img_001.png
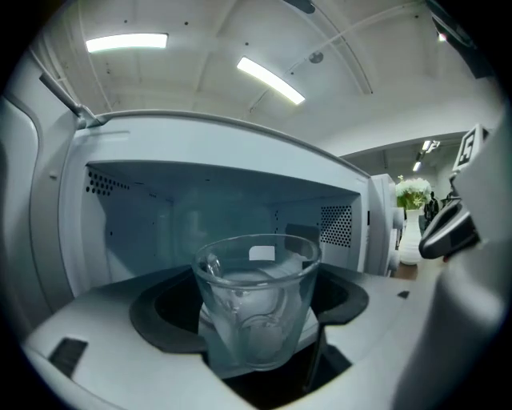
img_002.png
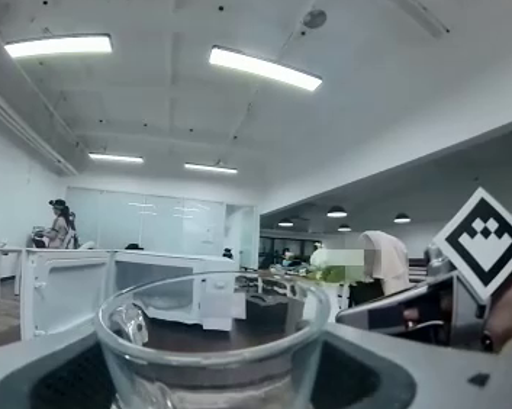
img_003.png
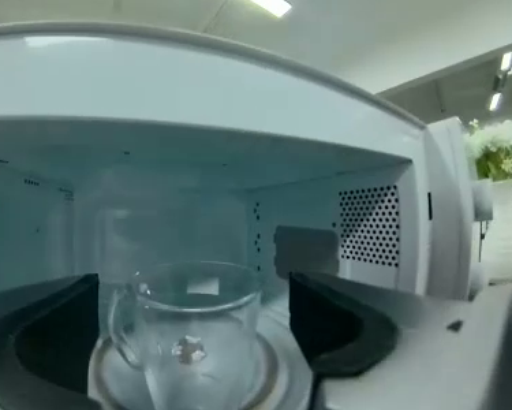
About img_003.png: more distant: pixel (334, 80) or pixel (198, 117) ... Pixel (334, 80).
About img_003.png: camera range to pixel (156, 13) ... 210.2 cm.
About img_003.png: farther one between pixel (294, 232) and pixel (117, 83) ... Pixel (294, 232).
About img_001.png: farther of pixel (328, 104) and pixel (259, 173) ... Pixel (328, 104).
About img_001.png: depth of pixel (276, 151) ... 8.8 cm.
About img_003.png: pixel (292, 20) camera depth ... 270.0 cm.
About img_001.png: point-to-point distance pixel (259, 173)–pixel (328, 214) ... 17.6 cm.
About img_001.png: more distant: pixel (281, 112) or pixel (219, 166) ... Pixel (281, 112).
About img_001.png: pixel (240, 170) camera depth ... 8.1 cm.
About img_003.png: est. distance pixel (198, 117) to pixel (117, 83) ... 2.9 cm.
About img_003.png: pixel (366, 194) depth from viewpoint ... 19.2 cm.
